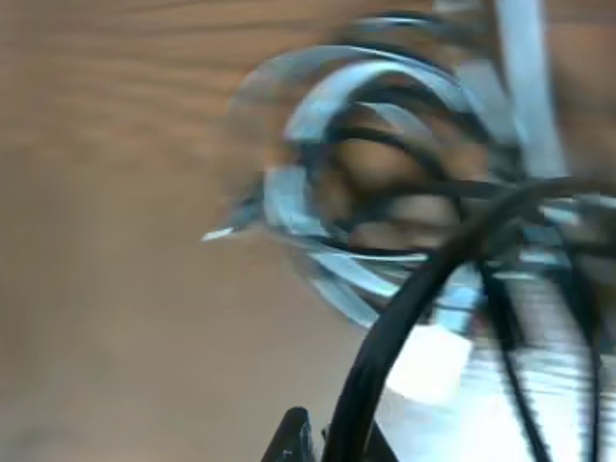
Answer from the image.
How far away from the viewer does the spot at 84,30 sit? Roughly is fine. 30 centimetres.
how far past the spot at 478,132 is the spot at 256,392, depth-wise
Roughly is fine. 7 centimetres.
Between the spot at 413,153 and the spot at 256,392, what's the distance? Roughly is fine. 13 centimetres.
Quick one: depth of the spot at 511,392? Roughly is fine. 18 centimetres.
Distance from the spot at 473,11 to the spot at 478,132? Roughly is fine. 4 centimetres.
